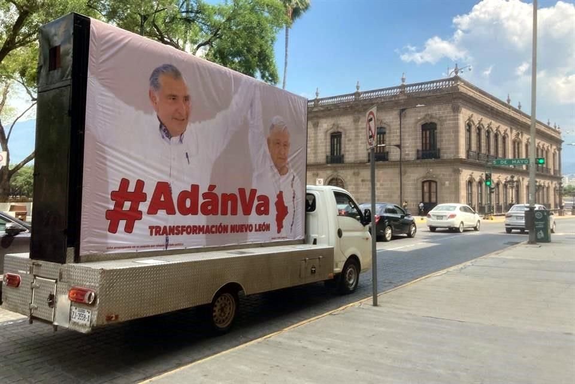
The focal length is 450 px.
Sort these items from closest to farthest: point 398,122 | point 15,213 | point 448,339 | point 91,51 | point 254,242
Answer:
point 91,51, point 448,339, point 254,242, point 15,213, point 398,122

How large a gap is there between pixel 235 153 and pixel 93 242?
6.91 feet

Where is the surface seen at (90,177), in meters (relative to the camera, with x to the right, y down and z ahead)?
(-1.88, -0.14, 4.30)

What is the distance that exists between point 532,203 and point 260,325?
1519 centimetres

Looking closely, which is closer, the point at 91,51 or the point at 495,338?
the point at 91,51

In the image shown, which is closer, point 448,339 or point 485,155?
point 448,339

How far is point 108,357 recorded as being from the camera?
4691 mm

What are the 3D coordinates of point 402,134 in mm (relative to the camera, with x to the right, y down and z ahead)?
(10842, -5435, 42312)

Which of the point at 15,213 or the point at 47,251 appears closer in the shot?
the point at 47,251

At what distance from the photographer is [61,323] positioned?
14.0 feet

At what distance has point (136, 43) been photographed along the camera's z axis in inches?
183

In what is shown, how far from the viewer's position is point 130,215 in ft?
15.1

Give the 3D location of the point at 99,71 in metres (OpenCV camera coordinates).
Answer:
(-1.82, -1.17, 4.37)

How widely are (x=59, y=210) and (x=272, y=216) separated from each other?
9.54ft

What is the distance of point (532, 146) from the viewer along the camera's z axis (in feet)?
60.0

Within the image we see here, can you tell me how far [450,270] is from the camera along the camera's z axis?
10.5 meters

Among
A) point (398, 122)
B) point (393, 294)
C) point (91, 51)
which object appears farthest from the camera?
point (398, 122)

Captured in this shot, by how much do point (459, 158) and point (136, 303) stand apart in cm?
3902

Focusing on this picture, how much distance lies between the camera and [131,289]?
13.8 feet

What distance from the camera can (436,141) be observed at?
40.7 m

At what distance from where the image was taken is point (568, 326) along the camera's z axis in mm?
5879

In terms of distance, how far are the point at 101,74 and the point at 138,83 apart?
389 millimetres

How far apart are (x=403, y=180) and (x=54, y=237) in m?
40.0
